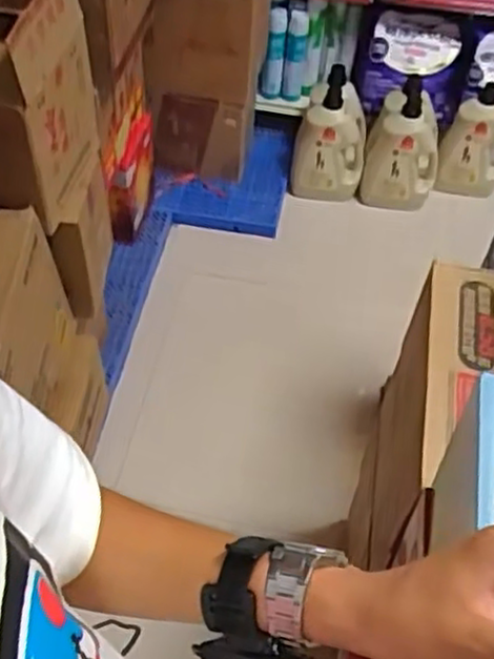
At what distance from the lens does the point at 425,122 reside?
2.317 m

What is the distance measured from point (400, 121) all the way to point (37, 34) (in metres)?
1.357

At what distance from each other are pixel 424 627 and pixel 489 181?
2.515m

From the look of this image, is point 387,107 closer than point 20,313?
No

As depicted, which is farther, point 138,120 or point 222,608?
point 138,120

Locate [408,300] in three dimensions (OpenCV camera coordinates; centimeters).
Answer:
(52.2, -8.9, 244.5)

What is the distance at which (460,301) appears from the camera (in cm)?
112.5

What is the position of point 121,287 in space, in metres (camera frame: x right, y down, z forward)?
(-0.390, -0.126, 2.266)

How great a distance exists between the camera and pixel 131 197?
2187 millimetres

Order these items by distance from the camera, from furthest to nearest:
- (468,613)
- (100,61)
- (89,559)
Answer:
(100,61) > (89,559) > (468,613)

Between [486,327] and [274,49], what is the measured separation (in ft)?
5.441

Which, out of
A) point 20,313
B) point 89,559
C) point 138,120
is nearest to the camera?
point 89,559

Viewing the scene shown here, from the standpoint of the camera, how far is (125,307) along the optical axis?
2.237m

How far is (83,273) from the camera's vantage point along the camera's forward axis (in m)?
1.615

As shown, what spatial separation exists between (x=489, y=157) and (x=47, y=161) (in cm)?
169.7

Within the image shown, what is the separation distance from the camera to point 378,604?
372mm

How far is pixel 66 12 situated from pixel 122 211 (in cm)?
87.2

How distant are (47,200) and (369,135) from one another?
1328 mm

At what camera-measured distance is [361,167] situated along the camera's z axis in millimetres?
2518

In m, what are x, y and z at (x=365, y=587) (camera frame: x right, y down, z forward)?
(0.063, 0.138, 0.383)

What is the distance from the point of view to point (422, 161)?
246.0 centimetres

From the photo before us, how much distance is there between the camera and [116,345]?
7.148 ft
